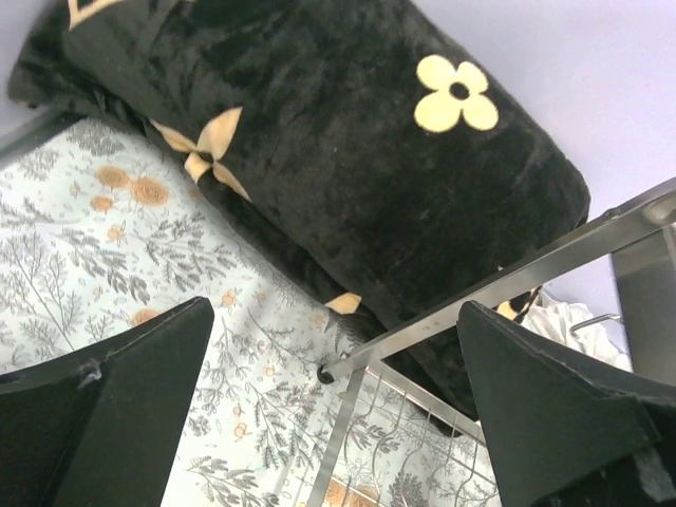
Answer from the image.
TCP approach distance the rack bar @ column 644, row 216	6.7 cm
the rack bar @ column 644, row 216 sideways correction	right by 15.8 cm
